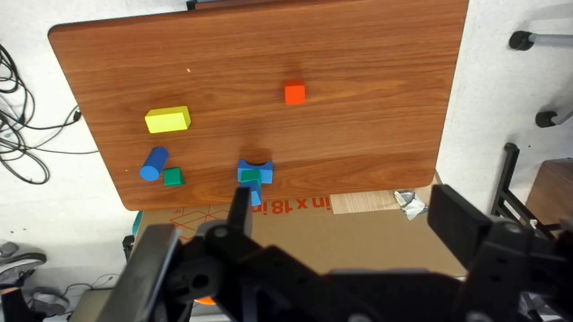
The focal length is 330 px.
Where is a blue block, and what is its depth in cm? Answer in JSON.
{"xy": [156, 161], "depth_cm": 53.1}
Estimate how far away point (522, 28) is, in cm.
116.5
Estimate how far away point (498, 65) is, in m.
1.240
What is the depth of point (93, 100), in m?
0.518
